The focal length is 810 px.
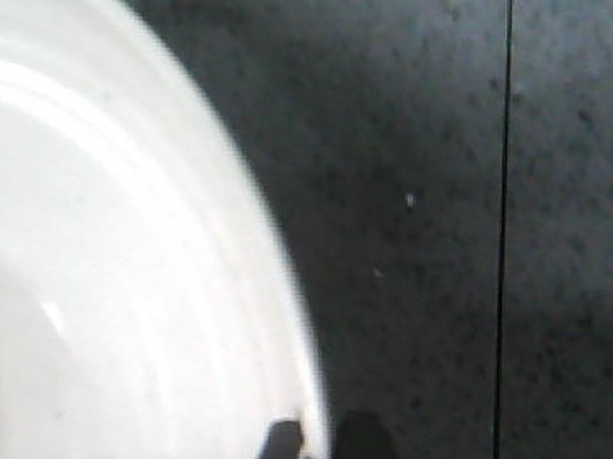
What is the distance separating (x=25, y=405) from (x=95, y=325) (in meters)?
0.023

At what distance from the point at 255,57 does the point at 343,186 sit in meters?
0.046

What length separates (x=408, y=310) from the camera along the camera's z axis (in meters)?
0.210

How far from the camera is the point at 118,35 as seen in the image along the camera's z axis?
0.133 metres

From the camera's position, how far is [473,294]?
207 millimetres

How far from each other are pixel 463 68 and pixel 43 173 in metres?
0.116

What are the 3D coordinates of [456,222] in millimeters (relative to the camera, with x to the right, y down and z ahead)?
(39, -2, 211)

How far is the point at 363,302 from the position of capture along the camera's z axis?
21.4 centimetres

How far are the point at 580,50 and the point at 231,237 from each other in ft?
0.400

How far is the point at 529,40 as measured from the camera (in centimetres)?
21.5

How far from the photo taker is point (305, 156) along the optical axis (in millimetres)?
225

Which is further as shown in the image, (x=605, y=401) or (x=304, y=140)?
(x=304, y=140)

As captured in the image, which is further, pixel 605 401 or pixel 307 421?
pixel 605 401

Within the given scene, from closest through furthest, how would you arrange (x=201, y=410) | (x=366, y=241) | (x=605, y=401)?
(x=201, y=410) < (x=605, y=401) < (x=366, y=241)

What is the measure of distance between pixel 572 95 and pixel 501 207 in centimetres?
3.4

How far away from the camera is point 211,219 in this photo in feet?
0.449

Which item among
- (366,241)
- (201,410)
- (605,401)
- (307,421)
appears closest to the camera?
(307,421)

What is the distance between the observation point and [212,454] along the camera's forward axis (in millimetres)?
141

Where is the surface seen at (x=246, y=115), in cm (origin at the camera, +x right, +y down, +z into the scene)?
(-1.7, -3.2, 23.2)

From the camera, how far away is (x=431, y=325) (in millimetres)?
208

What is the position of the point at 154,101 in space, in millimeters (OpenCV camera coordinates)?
(-25, -21, 135)

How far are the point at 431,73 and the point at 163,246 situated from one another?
0.107m

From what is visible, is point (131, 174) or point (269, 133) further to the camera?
point (269, 133)
